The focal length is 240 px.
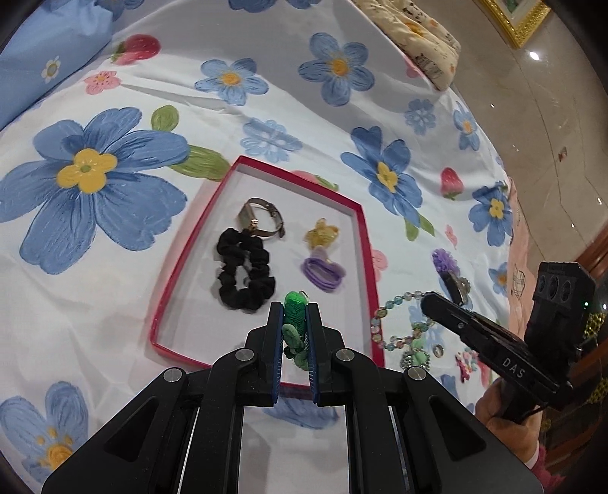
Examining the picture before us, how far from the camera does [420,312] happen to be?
34.4 cm

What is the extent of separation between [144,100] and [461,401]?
73.1 centimetres

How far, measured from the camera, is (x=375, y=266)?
0.348 metres

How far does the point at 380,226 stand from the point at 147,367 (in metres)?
0.405

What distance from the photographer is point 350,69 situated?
40.1cm

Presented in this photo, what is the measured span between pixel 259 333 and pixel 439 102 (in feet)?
2.347

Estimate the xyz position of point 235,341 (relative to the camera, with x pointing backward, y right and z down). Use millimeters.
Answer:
(-188, -60, 83)

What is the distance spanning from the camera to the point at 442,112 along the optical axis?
507 millimetres

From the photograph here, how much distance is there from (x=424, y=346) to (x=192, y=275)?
33.3 cm

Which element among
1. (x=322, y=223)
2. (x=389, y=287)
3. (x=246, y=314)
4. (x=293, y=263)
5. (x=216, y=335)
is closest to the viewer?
(x=216, y=335)

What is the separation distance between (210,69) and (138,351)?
48.2cm

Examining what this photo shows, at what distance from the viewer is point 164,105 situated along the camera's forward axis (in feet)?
0.952

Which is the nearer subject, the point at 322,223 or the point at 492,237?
the point at 322,223

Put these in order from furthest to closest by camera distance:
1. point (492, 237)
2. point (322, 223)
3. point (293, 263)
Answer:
point (492, 237), point (322, 223), point (293, 263)

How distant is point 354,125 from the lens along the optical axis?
0.494 metres

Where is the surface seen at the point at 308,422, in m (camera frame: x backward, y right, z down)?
(-0.147, 0.006, 0.138)

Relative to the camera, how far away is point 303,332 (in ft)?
0.375

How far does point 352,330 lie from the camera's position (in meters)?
0.251

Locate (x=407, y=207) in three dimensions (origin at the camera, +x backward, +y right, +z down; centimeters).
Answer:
(-53.9, 25.8, -9.8)

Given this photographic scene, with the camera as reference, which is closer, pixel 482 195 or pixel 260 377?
pixel 260 377

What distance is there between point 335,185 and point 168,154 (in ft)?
0.908

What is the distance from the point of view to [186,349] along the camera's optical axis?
0.158 m

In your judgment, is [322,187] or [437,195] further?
[437,195]
